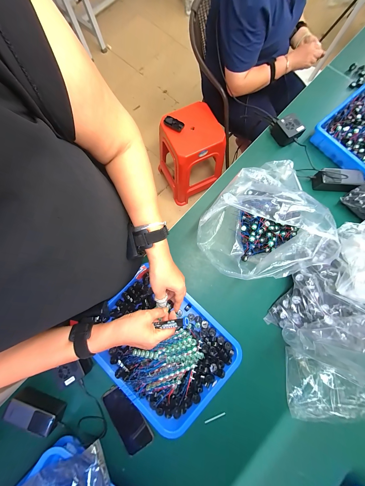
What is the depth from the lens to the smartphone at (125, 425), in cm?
47.2
